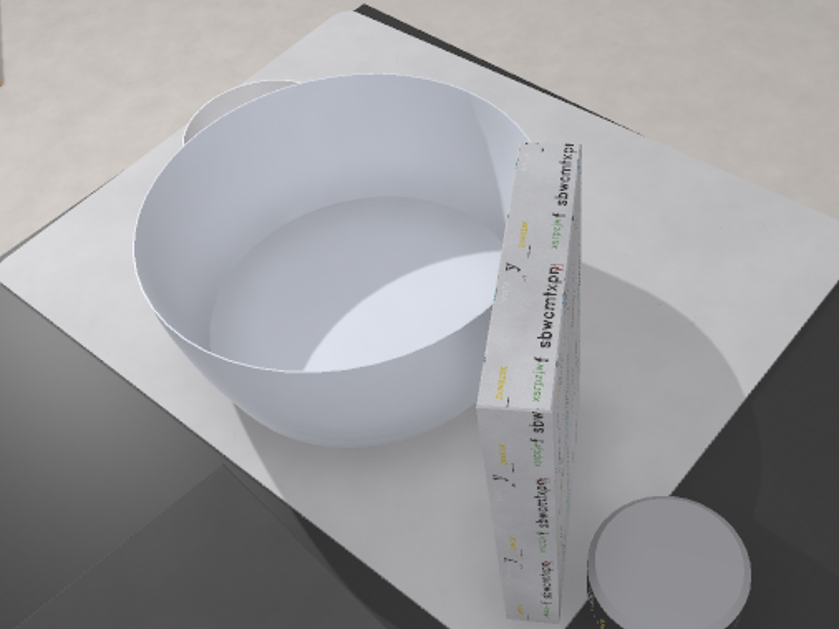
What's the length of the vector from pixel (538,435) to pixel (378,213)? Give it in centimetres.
Approximately 38 centimetres.
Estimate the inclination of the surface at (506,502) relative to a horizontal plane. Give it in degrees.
Approximately 90°.
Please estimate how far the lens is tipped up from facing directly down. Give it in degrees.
Approximately 41°.
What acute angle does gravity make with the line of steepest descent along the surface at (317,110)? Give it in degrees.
Approximately 5°.
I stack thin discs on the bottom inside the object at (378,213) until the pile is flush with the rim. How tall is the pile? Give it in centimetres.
Approximately 10 centimetres.
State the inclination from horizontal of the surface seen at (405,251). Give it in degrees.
Approximately 0°.
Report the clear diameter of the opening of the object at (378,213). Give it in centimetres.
Approximately 25 centimetres.
